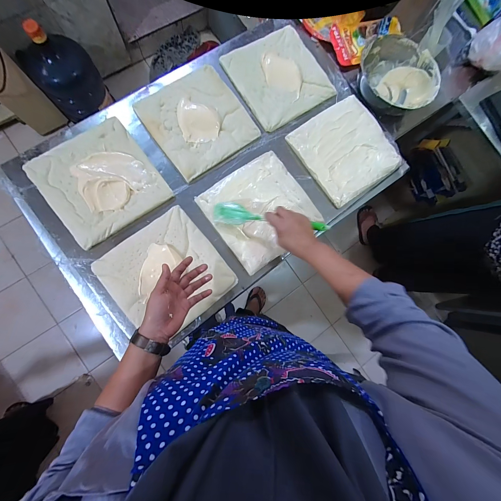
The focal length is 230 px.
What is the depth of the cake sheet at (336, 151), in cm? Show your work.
Endpoints: (319, 113), (371, 188)
True size ≈ 26.3 cm
Size in pixels = √((371 − 319)² + (188 − 113)²) = 91 px
Distance = focal length × true size ÷ size in pixels = 230 × 26.3 ÷ 91 = 66.5 cm
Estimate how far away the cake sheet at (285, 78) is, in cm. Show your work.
Endpoints: (255, 41), (301, 114)
True size ≈ 25.7 cm
Size in pixels = √((301 − 255)² + (114 − 41)²) = 86 px
Distance = focal length × true size ÷ size in pixels = 230 × 25.7 ÷ 86 = 68.7 cm
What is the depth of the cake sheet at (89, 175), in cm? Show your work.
Endpoints: (53, 212), (145, 153)
True size ≈ 26.8 cm
Size in pixels = √((145 − 53)² + (212 − 153)²) = 109 px
Distance = focal length × true size ÷ size in pixels = 230 × 26.8 ÷ 109 = 56.6 cm
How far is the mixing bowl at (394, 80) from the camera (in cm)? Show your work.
Endpoints: (358, 78), (441, 78)
True size ≈ 27.6 cm
Size in pixels = 441 − 358 = 83 px
Distance = focal length × true size ÷ size in pixels = 230 × 27.6 ÷ 83 = 76.5 cm
